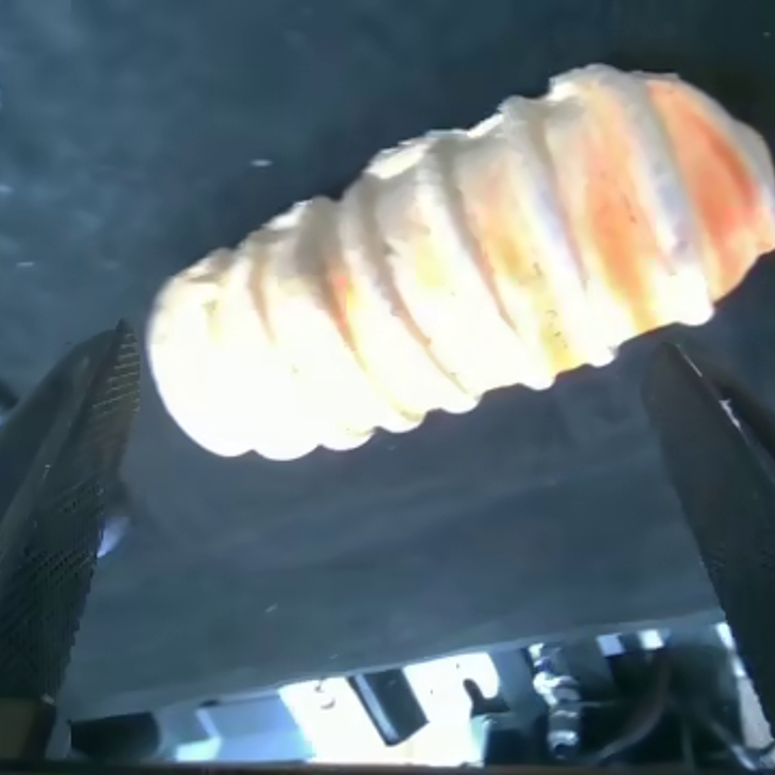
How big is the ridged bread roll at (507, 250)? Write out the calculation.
Actual span ≈ 13.8 cm
Endpoints: (162, 397), (762, 143)
Apparent span = √((762 - 162)² + (397 - 143)²) = 652 px
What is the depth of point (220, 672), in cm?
39.4
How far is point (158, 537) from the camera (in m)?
0.29
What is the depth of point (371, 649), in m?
0.36
